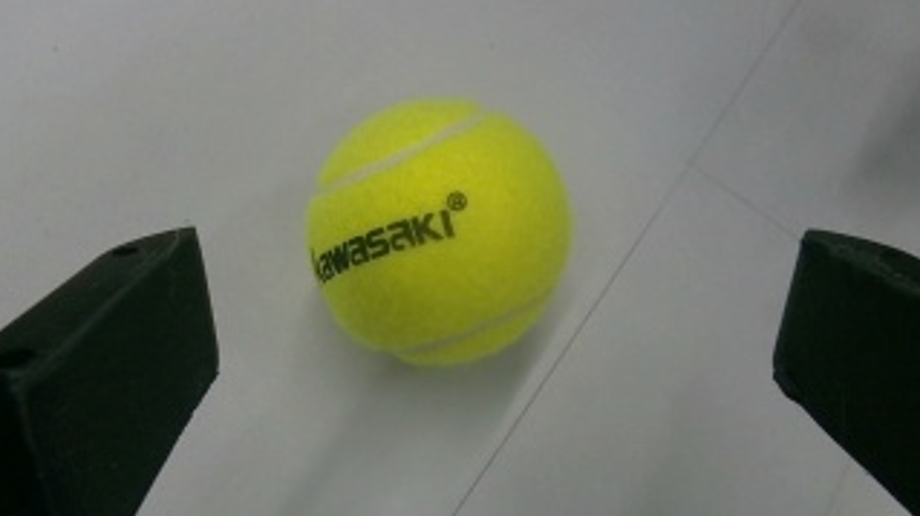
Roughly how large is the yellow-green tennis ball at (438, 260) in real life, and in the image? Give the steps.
Physical size: about 6.1 cm
Edges: (438, 102), (438, 364)
Apparent size = 364 - 102 = 262 px
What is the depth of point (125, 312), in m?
0.073
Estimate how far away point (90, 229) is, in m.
0.183
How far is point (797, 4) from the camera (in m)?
0.263
